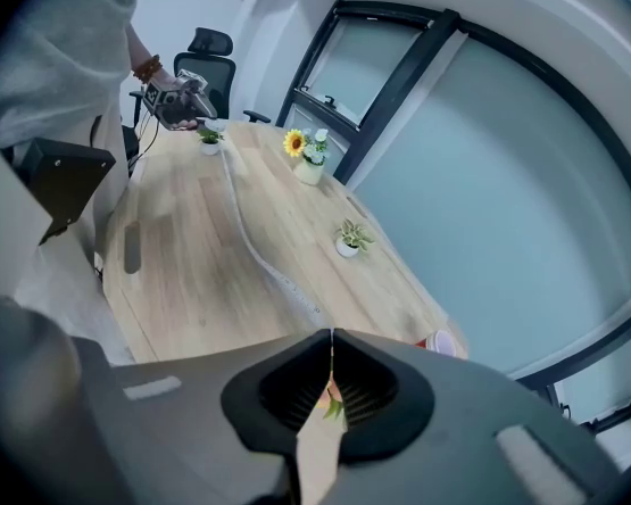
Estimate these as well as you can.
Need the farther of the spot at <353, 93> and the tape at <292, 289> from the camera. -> the spot at <353, 93>
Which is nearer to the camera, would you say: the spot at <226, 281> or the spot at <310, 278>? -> the spot at <226, 281>
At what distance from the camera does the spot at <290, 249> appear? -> 38.8 centimeters
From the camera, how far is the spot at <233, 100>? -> 124.3 centimeters
